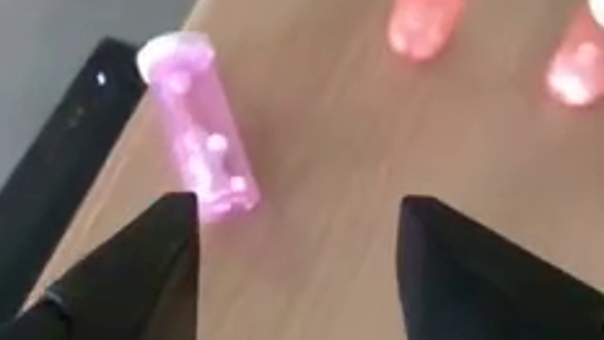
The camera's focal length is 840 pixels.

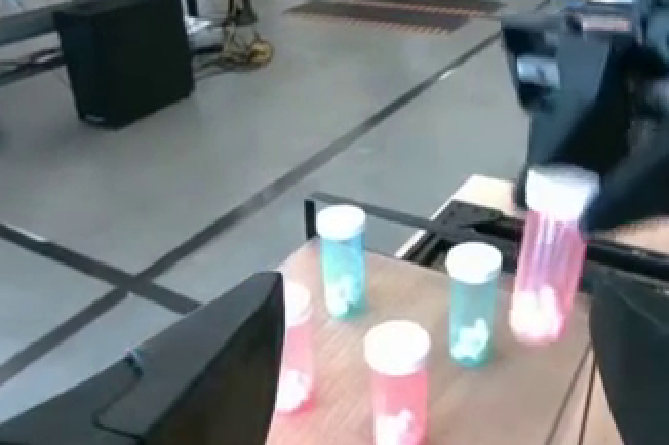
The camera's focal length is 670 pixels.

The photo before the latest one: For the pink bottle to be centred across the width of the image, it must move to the right.
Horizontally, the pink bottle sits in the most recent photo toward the right.
